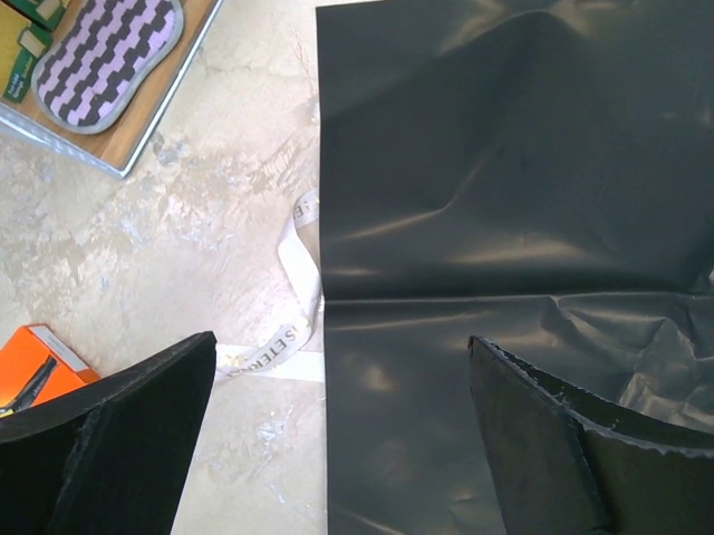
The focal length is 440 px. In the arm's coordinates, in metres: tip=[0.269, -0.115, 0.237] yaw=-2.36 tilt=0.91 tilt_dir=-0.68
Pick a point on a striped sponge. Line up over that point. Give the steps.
Striped sponge: at (90, 75)
Going straight down, the gripper lands at: (386, 315)
Offset right in the image ≈ -0.252 m
Offset up in the image ≈ 0.205 m
Image right, in the arm's axes = (cos(yaw), sin(yaw)) = (cos(-2.36), sin(-2.36)) = (-0.710, -0.704)
Image up, in the arm's axes = (-sin(yaw), cos(yaw)) = (0.704, -0.710)
Move = offset right × image right + offset up × image up = -0.252 × (-0.710, -0.704) + 0.205 × (0.704, -0.710) = (0.323, 0.032) m
Goal = tip + move = (0.269, -0.115) + (0.323, 0.032) = (0.592, -0.083) m
Length of the move = √(0.323² + 0.032²) = 0.325 m
Already lined up (within 0.02 m)? 0.325 ≥ 0.02, so no
